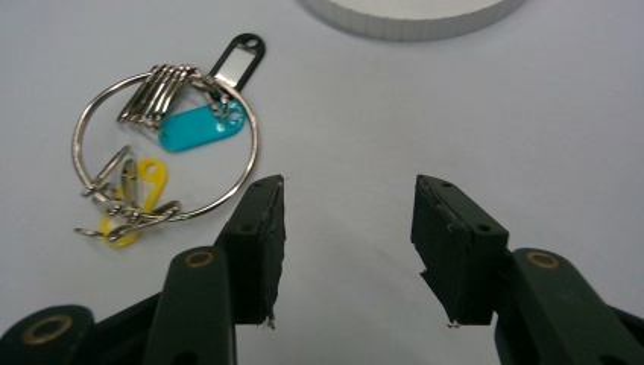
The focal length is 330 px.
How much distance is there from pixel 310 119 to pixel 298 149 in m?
0.019

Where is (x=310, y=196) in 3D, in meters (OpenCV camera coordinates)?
(-0.005, 0.007, 0.166)

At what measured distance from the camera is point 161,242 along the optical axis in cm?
16.5

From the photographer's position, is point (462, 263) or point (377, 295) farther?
point (377, 295)

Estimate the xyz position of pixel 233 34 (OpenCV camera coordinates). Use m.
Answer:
(-0.054, -0.091, 0.202)

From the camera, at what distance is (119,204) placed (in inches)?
6.61

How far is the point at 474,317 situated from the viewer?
7.0 centimetres

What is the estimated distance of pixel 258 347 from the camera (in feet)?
0.482

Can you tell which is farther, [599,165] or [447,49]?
[447,49]

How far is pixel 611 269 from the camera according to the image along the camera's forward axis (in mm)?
144

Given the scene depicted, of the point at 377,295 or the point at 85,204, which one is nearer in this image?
the point at 377,295

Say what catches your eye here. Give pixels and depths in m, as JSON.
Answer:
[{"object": "teal tag", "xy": [196, 128], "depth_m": 0.180}]

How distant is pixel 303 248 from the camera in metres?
0.159

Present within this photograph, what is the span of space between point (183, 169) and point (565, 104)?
0.203m

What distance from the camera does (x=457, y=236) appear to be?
0.071 meters

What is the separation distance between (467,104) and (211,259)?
15.5cm

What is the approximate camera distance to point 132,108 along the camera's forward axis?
0.601 ft

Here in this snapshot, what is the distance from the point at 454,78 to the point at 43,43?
0.259 metres
